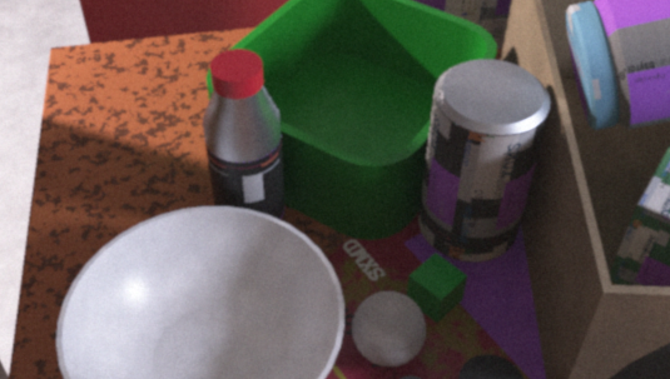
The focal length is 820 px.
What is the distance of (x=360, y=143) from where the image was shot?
2.012 ft

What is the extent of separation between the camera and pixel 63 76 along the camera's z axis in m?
0.671

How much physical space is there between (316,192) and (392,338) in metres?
0.124

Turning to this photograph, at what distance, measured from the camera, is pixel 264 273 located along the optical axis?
51.3 centimetres

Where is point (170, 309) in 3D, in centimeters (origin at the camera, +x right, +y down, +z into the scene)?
(-10.2, 7.4, 50.9)

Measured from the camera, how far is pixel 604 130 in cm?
62.5

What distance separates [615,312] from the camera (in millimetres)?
391

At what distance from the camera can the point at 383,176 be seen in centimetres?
51.0

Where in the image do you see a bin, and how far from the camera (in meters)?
(357, 99), 0.647 meters

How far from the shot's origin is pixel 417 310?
1.555 ft

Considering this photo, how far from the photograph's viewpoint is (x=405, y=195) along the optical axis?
1.752 ft

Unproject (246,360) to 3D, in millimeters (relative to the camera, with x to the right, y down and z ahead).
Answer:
(-52, 101, 486)

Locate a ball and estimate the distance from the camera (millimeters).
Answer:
(388, 329), 461 millimeters
